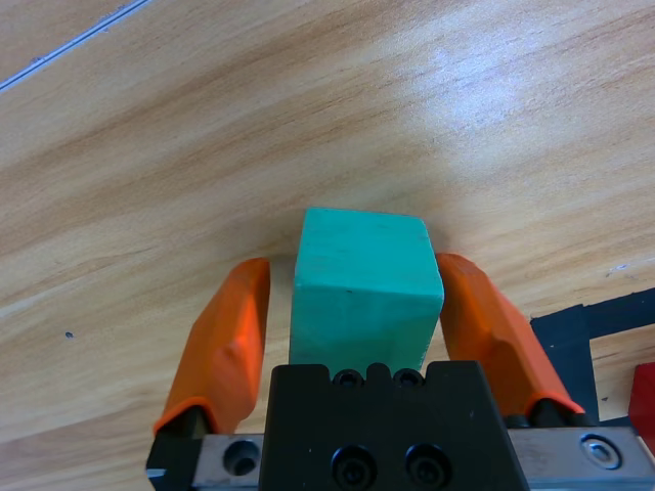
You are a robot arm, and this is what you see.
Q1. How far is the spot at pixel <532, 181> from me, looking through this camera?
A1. 12.9 centimetres

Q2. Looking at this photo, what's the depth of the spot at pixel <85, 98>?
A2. 12.0 centimetres

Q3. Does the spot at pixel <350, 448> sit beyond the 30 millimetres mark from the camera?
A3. yes

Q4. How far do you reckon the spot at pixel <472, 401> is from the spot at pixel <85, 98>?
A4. 13.2 centimetres

